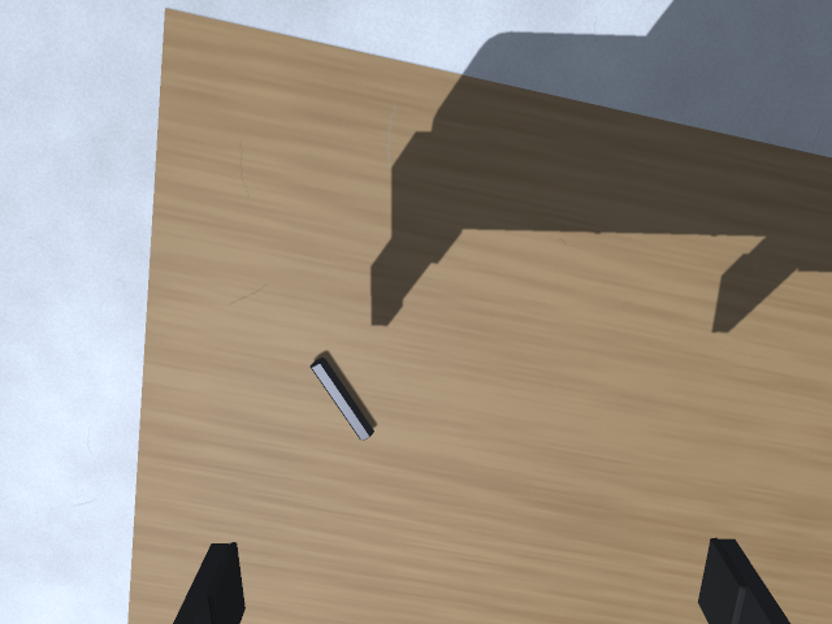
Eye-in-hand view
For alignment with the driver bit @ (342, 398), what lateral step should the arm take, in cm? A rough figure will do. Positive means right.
-4
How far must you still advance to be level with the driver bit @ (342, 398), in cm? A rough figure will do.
7
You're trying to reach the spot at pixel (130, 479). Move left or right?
left
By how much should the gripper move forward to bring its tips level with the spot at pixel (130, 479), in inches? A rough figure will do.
3
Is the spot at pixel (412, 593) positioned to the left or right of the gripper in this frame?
left
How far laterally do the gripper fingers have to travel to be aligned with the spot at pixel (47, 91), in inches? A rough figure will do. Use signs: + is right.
-5
